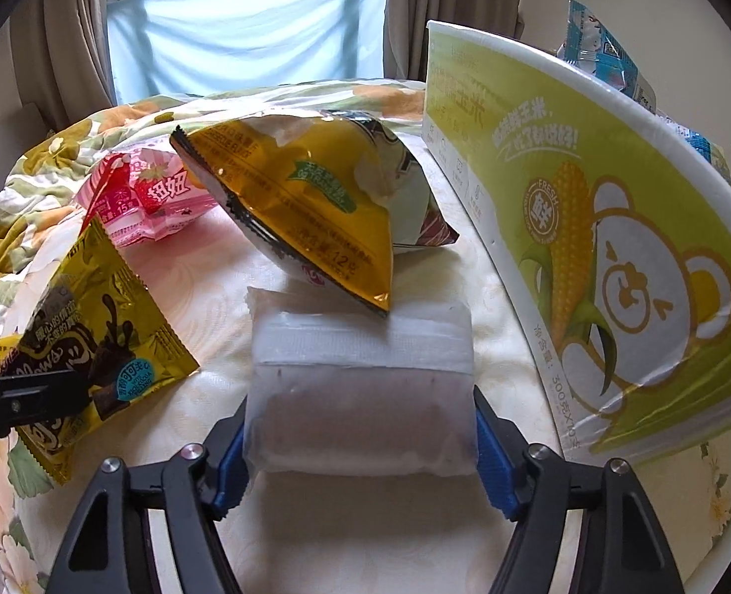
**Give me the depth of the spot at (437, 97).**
199 millimetres

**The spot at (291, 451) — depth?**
83 millimetres

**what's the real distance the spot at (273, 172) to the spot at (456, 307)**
84 millimetres

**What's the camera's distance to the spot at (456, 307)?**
110 millimetres

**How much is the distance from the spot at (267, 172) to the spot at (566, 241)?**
115 millimetres

